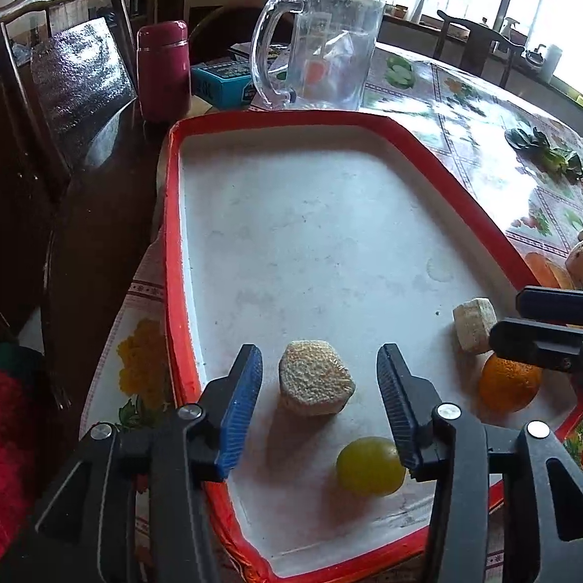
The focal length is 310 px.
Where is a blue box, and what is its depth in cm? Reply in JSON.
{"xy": [225, 83], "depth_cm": 28.2}
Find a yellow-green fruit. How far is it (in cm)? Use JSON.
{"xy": [371, 466], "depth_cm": 9.8}
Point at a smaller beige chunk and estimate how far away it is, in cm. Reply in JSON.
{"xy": [474, 323], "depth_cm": 15.0}
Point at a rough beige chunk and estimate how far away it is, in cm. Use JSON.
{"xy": [316, 378], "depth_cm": 11.0}
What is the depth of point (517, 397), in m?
0.122
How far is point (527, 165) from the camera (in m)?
0.359
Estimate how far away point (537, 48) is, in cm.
104.8
